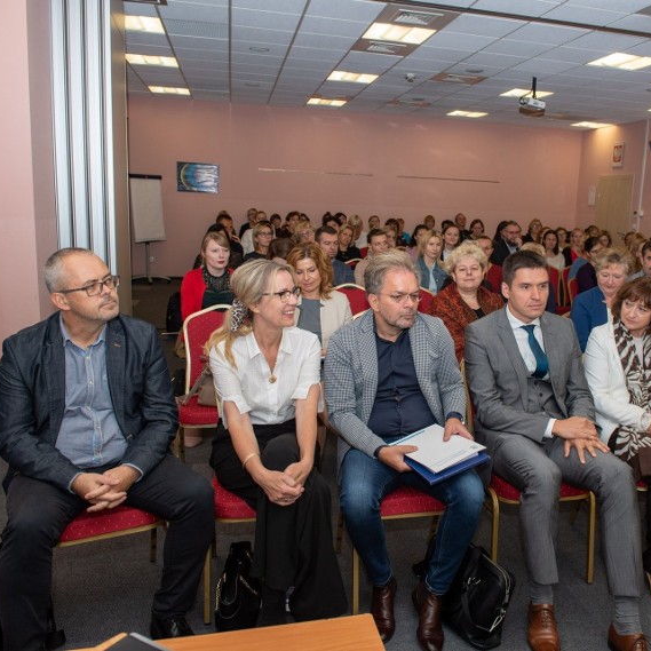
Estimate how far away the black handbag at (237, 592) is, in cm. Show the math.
Endpoints: (237, 541), (237, 630)
True span ≈ 33.9 cm
Span in the image = 630 - 541 = 89 px
Focal length ≈ 670 px
Depth = focal length · true span / span in the image = 670 · 33.9 / 89 = 255.2 cm
